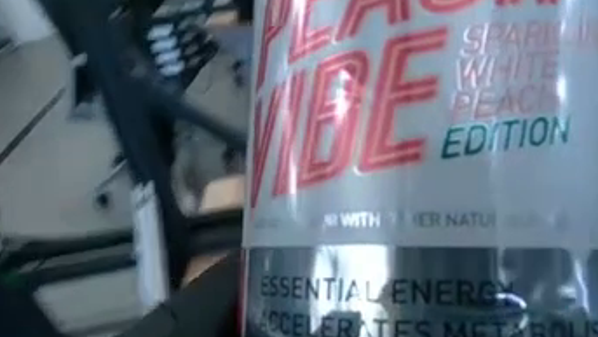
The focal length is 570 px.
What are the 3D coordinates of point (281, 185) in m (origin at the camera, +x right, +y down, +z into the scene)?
(-0.002, 0.002, 0.075)

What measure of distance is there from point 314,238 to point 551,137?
3.1 centimetres

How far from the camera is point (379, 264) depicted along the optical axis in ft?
0.212

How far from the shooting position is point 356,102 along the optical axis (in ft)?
0.230

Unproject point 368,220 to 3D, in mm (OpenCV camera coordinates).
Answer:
(8, 6, 66)

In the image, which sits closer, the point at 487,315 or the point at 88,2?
the point at 487,315

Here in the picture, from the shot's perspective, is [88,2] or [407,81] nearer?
[407,81]

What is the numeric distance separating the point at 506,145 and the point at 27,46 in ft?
19.114

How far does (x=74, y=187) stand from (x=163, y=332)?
9.145ft

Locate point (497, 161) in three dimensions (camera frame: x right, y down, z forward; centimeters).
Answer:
(2.3, -0.1, 6.4)

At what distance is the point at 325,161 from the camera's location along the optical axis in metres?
0.071

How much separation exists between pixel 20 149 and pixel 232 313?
11.490ft

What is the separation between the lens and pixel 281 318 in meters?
0.070

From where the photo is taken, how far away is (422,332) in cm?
6.1

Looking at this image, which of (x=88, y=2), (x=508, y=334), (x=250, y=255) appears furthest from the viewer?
(x=88, y=2)

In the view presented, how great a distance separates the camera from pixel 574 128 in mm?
65

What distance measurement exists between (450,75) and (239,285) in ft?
0.138

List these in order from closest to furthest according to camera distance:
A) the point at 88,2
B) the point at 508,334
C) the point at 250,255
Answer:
the point at 508,334 < the point at 250,255 < the point at 88,2

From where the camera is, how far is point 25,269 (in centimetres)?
74.6

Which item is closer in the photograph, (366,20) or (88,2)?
(366,20)

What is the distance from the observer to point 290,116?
0.247 ft

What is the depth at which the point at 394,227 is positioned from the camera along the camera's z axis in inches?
2.56
